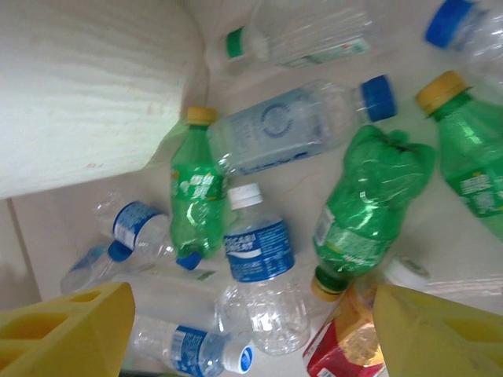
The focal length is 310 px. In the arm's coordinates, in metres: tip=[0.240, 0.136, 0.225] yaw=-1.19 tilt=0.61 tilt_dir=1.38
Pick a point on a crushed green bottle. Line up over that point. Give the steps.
Crushed green bottle: pixel (369, 196)
Spot straight below the gripper: (360, 208)
Error right in the picture ≈ 0.006 m
Error up in the picture ≈ 0.009 m
Picture right, in the arm's axes = (cos(yaw), sin(yaw)) = (cos(-1.19), sin(-1.19)) = (0.372, -0.928)
Picture up, in the arm's axes = (-sin(yaw), cos(yaw)) = (0.928, 0.372)
Move = error right × picture right + error up × picture up = 0.006 × (0.372, -0.928) + 0.009 × (0.928, 0.372) = (0.011, -0.002) m
Goal = tip + move = (0.240, 0.136) + (0.011, -0.002) = (0.251, 0.134) m
Length of the move = √(0.011² + (-0.002)²) = 0.011 m
Already lined up (within 0.02 m)? 0.011 < 0.02, so yes
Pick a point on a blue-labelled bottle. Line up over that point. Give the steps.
Blue-labelled bottle: pixel (259, 263)
Spot straight below the gripper: (360, 208)
Error right in the picture ≈ -0.085 m
Error up in the picture ≈ -0.061 m
Picture right, in the arm's axes = (cos(yaw), sin(yaw)) = (cos(-1.19), sin(-1.19)) = (0.372, -0.928)
Picture up, in the arm's axes = (-sin(yaw), cos(yaw)) = (0.928, 0.372)
Move = error right × picture right + error up × picture up = -0.085 × (0.372, -0.928) + (-0.061) × (0.928, 0.372) = (-0.088, 0.056) m
Goal = tip + move = (0.240, 0.136) + (-0.088, 0.056) = (0.152, 0.192) m
Length of the move = √((-0.088)² + 0.056²) = 0.104 m
Already lined up (within 0.02 m)? 0.104 ≥ 0.02, so no
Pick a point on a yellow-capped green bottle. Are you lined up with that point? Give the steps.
Yellow-capped green bottle: pixel (196, 200)
Spot straight below the gripper: (360, 208)
Error right in the picture ≈ -0.161 m
Error up in the picture ≈ -0.011 m, ignoring height (the point only appears above the landing spot because of the viewpoint)
Picture right, in the arm's axes = (cos(yaw), sin(yaw)) = (cos(-1.19), sin(-1.19)) = (0.372, -0.928)
Picture up, in the arm's axes = (-sin(yaw), cos(yaw)) = (0.928, 0.372)
Move = error right × picture right + error up × picture up = -0.161 × (0.372, -0.928) + (-0.011) × (0.928, 0.372) = (-0.070, 0.145) m
Goal = tip + move = (0.240, 0.136) + (-0.070, 0.145) = (0.170, 0.281) m
Length of the move = √((-0.070)² + 0.145²) = 0.161 m
Lined up (within 0.02 m)? 0.161 ≥ 0.02, so no
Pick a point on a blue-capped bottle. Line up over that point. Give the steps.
Blue-capped bottle: pixel (295, 129)
Spot straight below the gripper: (360, 208)
Error right in the picture ≈ -0.054 m
Error up in the picture ≈ 0.057 m
Picture right, in the arm's axes = (cos(yaw), sin(yaw)) = (cos(-1.19), sin(-1.19)) = (0.372, -0.928)
Picture up, in the arm's axes = (-sin(yaw), cos(yaw)) = (0.928, 0.372)
Move = error right × picture right + error up × picture up = -0.054 × (0.372, -0.928) + 0.057 × (0.928, 0.372) = (0.033, 0.071) m
Goal = tip + move = (0.240, 0.136) + (0.033, 0.071) = (0.273, 0.207) m
Length of the move = √(0.033² + 0.071²) = 0.078 m
Already lined up (within 0.02 m)? 0.078 ≥ 0.02, so no
